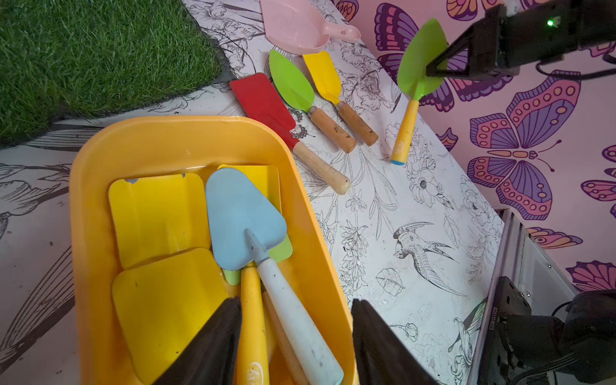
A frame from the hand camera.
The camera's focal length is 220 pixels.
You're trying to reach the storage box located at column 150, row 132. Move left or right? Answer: Left
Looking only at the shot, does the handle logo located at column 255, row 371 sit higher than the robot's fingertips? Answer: No
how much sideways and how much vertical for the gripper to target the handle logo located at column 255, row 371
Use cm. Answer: 3.1 centimeters left, then 9.6 centimeters down
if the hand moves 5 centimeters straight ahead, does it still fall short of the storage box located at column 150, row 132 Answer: Yes
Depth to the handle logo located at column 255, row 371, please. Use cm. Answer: Around 15.8 centimeters
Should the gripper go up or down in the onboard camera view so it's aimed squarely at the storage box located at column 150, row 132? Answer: Up
